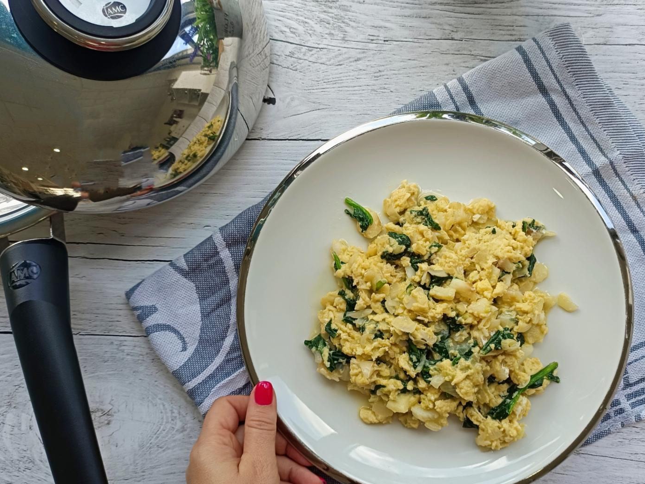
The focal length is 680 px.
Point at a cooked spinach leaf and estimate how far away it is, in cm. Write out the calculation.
Position in the image: (519, 390)
Opposite edges: (488, 417), (556, 364)
Size in pixels = sqrt((556 - 488)^2 + (417 - 364)^2) = 86 px
Actual size: about 5.6 cm
Depth = focal length * actual size / size in pixels = 680 * 5.6 / 86 = 44.3 cm
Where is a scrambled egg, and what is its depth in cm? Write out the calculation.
Position in the image: (439, 315)
Opposite edges: (386, 200), (498, 447)
Size in pixels = sqrt((498 - 386)^2 + (447 - 200)^2) = 271 px
Actual size: about 17.9 cm
Depth = focal length * actual size / size in pixels = 680 * 17.9 / 271 = 44.9 cm
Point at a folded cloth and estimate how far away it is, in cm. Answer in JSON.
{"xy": [605, 164], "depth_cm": 49.8}
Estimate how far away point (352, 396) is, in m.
0.469
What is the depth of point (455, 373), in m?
0.435
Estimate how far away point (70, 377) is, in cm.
40.9
